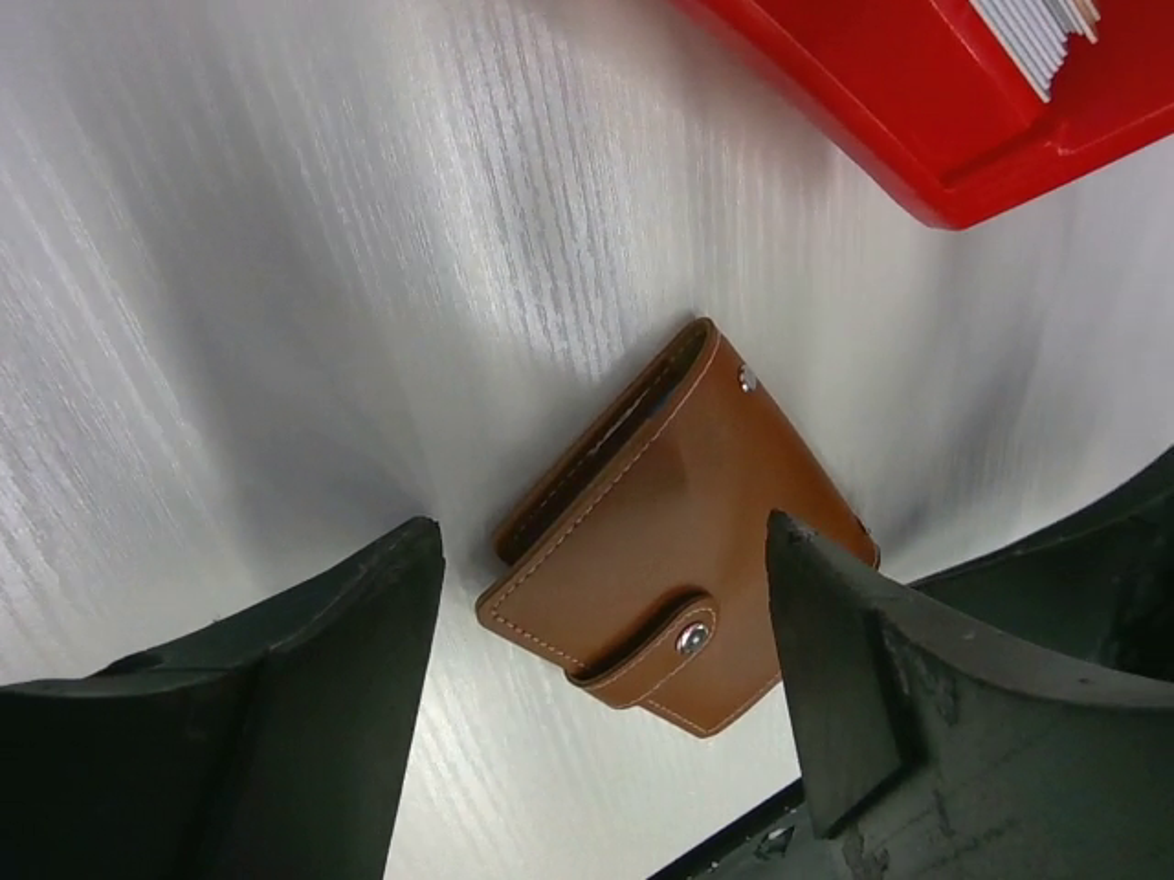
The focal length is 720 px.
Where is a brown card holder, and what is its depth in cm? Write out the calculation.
Location: (633, 550)
Edges: (567, 676), (797, 433)
Span in pixels = sqrt((797 - 567)^2 + (676 - 433)^2) = 335 px
True span ≈ 8.1 cm
Depth = focal length * true span / span in pixels = 720 * 8.1 / 335 = 17.4 cm
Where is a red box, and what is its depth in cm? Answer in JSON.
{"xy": [907, 81], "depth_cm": 11.7}
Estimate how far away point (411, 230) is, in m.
0.124
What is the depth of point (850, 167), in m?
0.164
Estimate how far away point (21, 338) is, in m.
0.104
